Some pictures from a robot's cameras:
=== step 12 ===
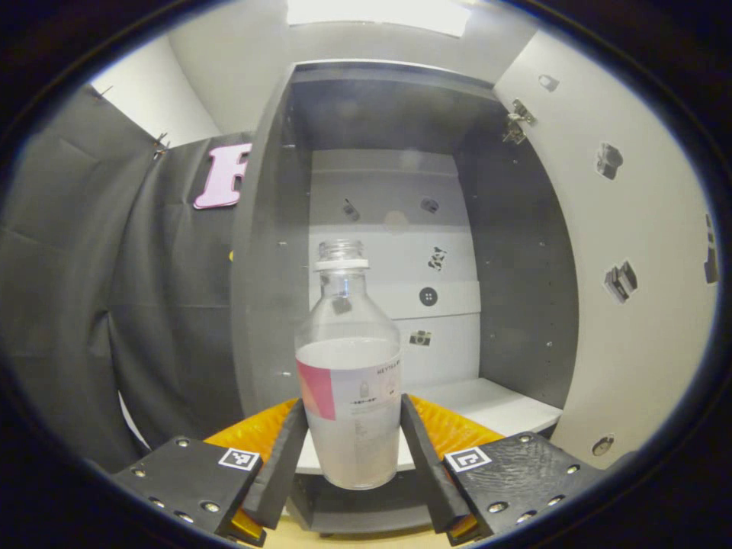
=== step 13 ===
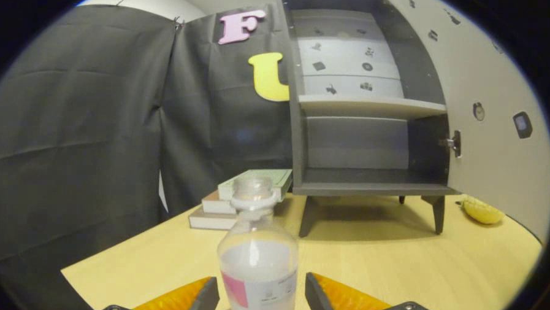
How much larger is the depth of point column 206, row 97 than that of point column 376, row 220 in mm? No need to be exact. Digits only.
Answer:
481
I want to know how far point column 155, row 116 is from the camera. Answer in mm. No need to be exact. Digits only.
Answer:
944
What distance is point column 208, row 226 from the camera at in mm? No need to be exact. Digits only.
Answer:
483
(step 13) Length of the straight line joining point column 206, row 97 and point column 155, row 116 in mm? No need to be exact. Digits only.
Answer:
324
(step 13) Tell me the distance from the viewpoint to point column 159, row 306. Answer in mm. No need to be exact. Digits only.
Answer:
67
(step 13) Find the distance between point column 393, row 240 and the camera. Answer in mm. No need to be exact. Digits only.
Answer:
354
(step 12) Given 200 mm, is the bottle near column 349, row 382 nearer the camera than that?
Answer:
Yes.
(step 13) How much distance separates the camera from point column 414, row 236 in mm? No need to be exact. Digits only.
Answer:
354
